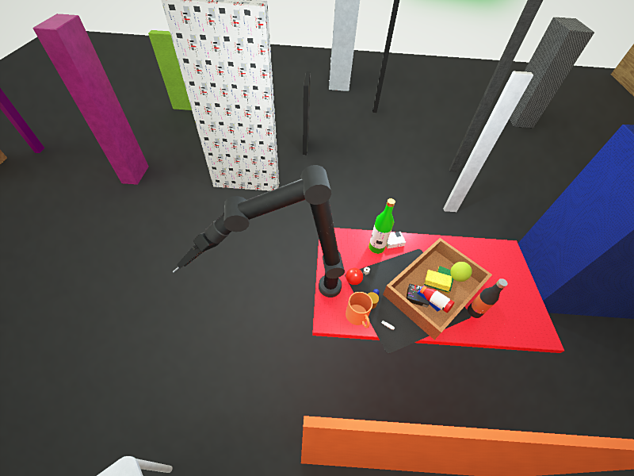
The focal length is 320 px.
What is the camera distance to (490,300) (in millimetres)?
1167

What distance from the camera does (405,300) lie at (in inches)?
48.42

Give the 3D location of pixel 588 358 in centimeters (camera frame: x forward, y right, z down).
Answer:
(191.6, 164.8, 73.4)

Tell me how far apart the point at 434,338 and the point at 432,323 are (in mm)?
75

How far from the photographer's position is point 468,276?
1271mm

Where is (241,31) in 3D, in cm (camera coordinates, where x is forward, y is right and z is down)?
(177.4, -42.6, -116.1)

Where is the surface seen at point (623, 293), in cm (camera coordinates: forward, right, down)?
(186.5, 181.1, 33.0)

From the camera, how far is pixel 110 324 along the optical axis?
191.7cm

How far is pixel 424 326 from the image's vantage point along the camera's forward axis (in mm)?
1216

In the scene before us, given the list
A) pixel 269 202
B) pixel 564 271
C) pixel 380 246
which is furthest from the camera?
pixel 564 271

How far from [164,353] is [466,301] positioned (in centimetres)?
163.7

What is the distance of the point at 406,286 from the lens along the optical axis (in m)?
1.352

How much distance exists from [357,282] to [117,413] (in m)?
1.429

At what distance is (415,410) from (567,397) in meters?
0.881

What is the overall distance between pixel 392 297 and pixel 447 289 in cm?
22.8

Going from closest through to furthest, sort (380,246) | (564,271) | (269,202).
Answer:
(269,202) → (380,246) → (564,271)

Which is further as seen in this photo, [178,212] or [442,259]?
[178,212]

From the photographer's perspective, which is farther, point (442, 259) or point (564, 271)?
point (564, 271)

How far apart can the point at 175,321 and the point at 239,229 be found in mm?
1298

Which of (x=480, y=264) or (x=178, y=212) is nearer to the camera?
(x=480, y=264)

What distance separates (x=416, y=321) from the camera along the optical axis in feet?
4.068

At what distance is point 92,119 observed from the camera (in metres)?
2.221

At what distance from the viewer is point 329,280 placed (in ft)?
4.068
